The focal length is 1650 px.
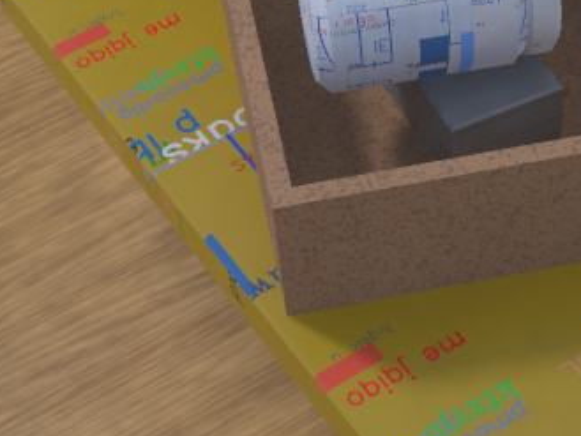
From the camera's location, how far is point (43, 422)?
1.55m

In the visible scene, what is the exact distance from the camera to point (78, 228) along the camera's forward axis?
66.64 inches

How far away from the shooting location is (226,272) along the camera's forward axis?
0.76 meters

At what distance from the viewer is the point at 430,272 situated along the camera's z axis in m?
0.73

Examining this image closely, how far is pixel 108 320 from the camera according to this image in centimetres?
161.5

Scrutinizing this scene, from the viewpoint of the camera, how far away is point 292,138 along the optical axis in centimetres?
79.9

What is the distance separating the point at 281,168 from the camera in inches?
27.21
